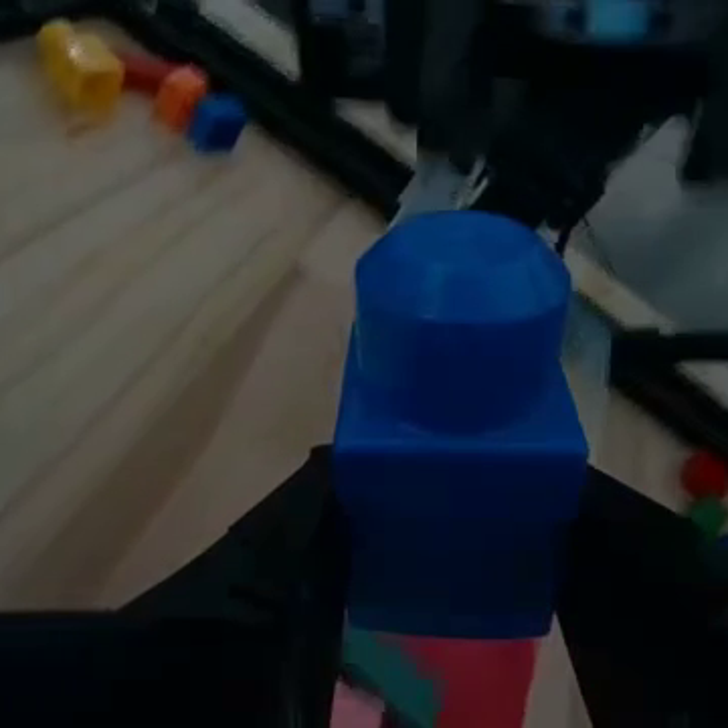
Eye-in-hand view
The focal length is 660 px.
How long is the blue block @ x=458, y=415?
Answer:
I'd say 6.1 centimeters.
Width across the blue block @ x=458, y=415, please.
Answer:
It's about 3.1 centimeters across.
